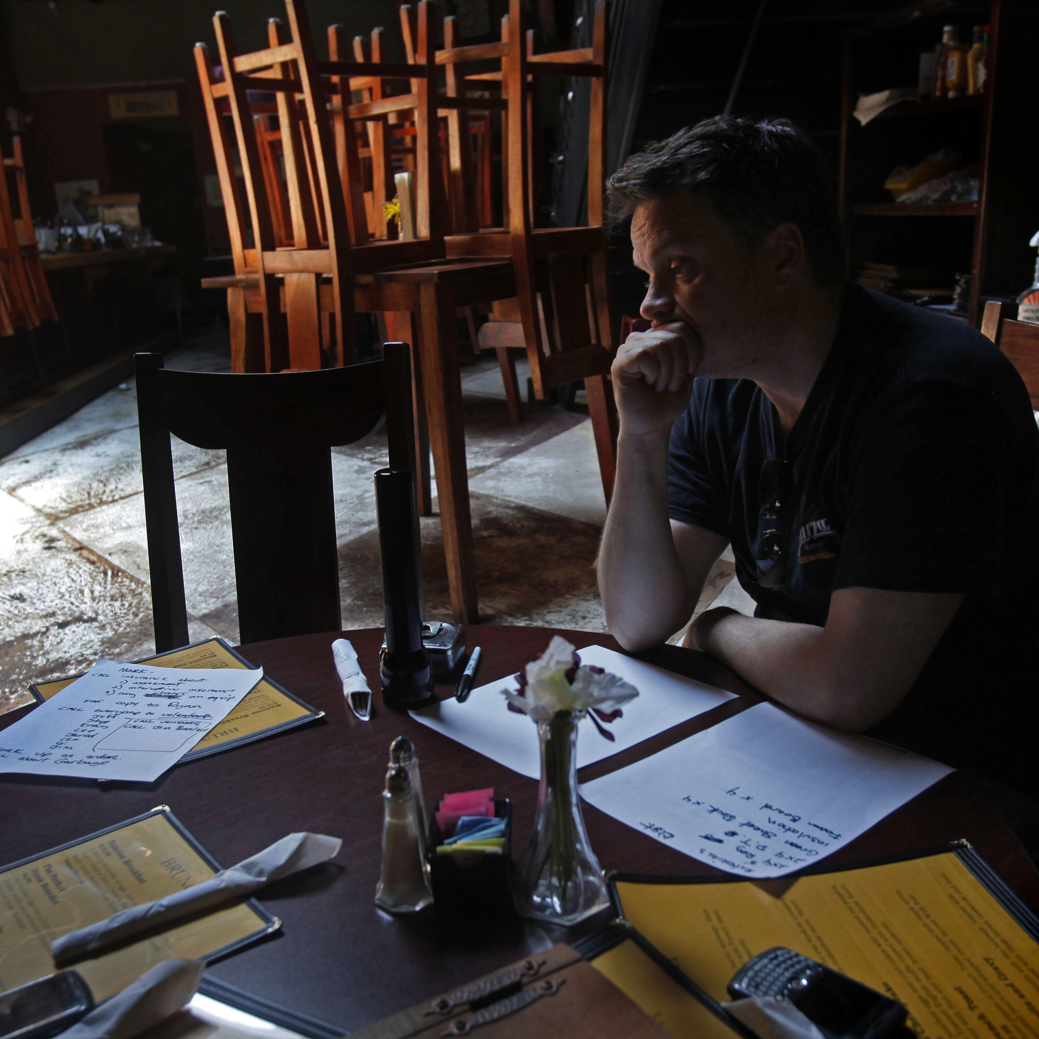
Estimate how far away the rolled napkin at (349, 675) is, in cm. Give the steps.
Endpoints: (340, 639), (366, 720)
Actual size ≈ 8.7 cm
Size in pixels = √((366 - 340)² + (720 - 639)²) = 85 px
Focal length ≈ 970 px
Depth = focal length × actual size / size in pixels = 970 × 8.7 / 85 = 99.3 cm
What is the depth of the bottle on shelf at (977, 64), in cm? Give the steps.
Endpoints: (975, 25), (977, 94)
Actual size ≈ 22.8 cm
Size in pixels = √((977 - 975)² + (94 - 25)²) = 69 px
Depth = focal length × actual size / size in pixels = 970 × 22.8 / 69 = 320.5 cm
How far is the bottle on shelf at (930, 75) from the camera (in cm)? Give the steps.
Endpoints: (933, 46), (926, 98)
Actual size ≈ 18.8 cm
Size in pixels = √((933 - 926)² + (98 - 46)²) = 52 px
Depth = focal length × actual size / size in pixels = 970 × 18.8 / 52 = 350.7 cm
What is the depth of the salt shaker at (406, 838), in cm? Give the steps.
Endpoints: (404, 767), (404, 913)
Actual size ≈ 10.1 cm
Size in pixels = 913 - 767 = 146 px
Depth = focal length × actual size / size in pixels = 970 × 10.1 / 146 = 67.1 cm
